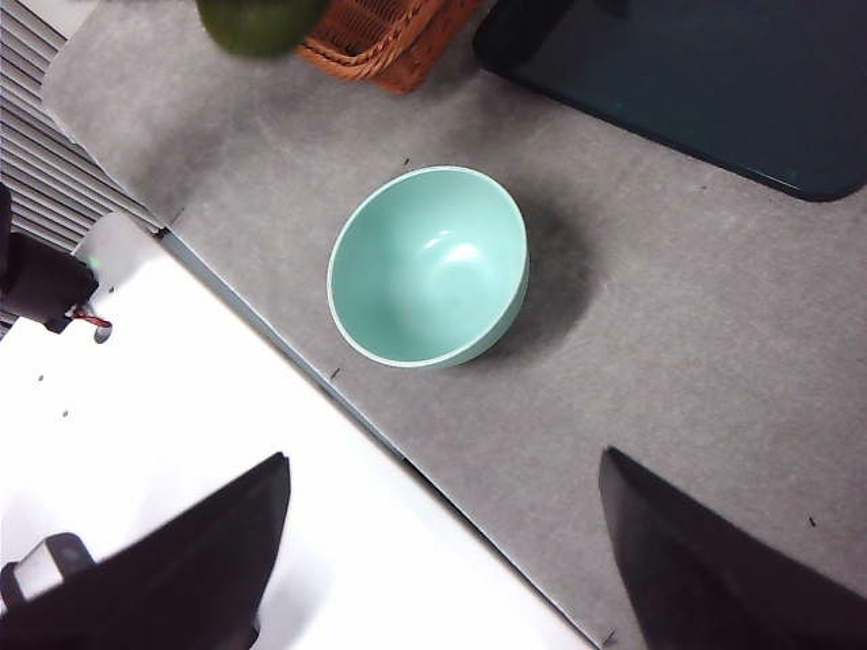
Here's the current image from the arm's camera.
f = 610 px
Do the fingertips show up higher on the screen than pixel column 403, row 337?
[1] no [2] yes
[1] no
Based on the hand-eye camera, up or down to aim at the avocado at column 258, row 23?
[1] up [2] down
[1] up
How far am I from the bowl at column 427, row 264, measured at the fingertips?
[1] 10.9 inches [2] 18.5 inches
[1] 10.9 inches
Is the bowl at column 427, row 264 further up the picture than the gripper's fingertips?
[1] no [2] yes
[2] yes
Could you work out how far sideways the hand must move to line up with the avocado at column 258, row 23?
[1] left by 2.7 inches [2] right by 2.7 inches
[1] left by 2.7 inches
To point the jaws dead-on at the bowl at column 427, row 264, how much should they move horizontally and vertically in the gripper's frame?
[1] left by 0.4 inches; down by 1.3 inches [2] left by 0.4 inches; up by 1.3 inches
[1] left by 0.4 inches; down by 1.3 inches
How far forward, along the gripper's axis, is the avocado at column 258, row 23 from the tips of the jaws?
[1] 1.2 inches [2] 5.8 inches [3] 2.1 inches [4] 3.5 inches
[2] 5.8 inches
